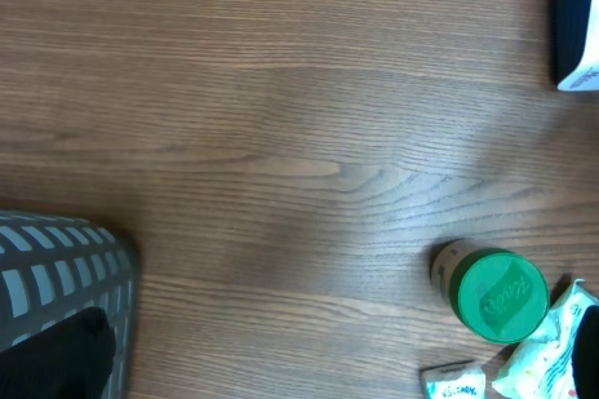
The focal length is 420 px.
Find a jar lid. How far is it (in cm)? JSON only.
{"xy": [501, 293], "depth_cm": 29.7}
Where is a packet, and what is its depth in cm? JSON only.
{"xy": [455, 381], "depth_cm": 35.2}
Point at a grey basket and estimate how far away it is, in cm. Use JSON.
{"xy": [8, 269], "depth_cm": 20.1}
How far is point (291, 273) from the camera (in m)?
0.387
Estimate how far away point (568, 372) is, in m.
0.086
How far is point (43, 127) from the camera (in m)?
0.399
